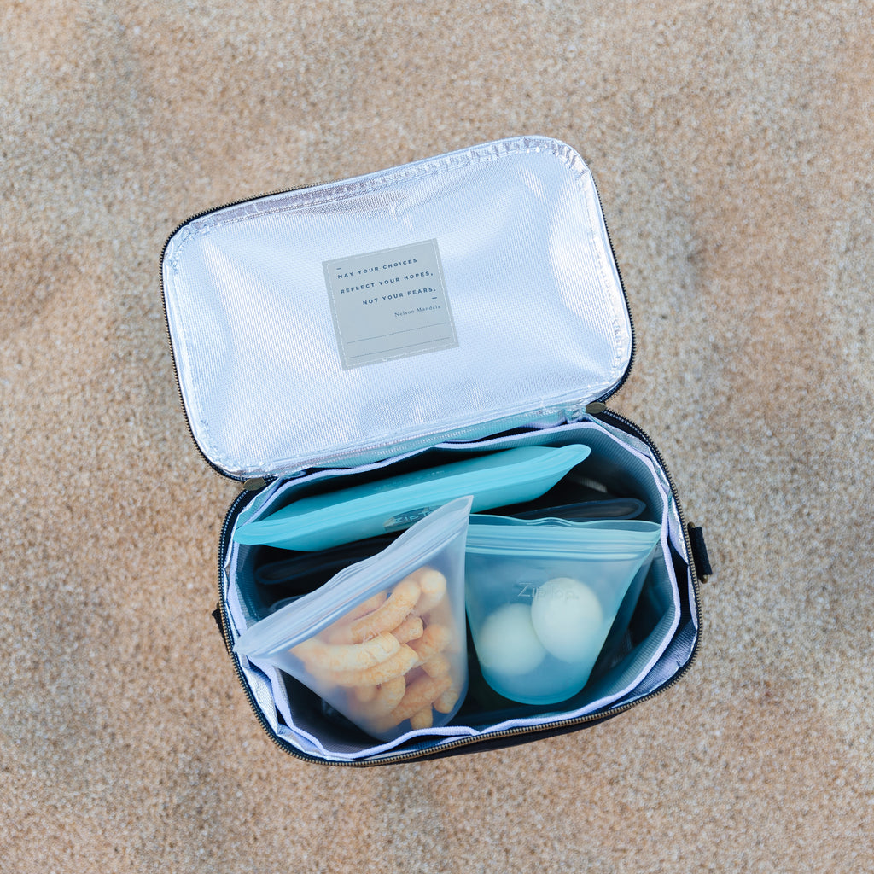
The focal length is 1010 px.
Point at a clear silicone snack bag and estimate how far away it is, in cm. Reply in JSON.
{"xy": [381, 631], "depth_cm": 52.3}
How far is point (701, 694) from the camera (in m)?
0.720
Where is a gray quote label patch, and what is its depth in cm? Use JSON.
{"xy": [389, 304], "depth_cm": 53.0}
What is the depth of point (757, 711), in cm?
72.2
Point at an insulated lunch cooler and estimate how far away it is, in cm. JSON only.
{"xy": [423, 394], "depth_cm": 53.8}
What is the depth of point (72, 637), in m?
0.731
